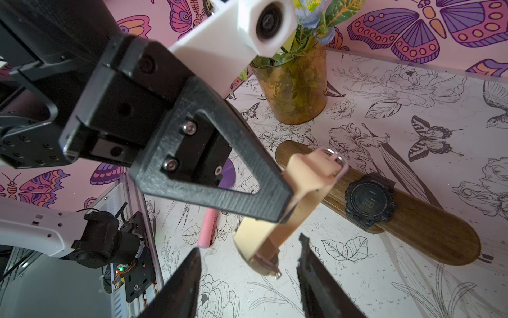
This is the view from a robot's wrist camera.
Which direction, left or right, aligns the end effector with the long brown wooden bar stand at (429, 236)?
Hmm, right.
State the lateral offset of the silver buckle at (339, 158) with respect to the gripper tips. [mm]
Roughly 47 mm to the right.
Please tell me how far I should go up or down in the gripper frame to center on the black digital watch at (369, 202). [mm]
The TCP, moving up or down in gripper coordinates to center on the black digital watch at (369, 202), needs to go 57 mm down.
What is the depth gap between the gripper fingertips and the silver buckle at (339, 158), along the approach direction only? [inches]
I'd say 0.9 in.
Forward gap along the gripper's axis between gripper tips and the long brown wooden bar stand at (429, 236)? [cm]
7.5 cm from the fingertips.
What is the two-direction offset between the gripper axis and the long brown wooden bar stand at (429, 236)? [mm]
It's 193 mm to the right and 71 mm down.
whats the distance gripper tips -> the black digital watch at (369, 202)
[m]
I'd put it at 0.193 m.
